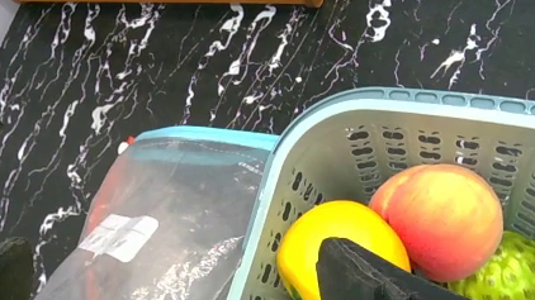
Is the peach-coloured fruit small enough across to fit a 4.2 cm opening?
no
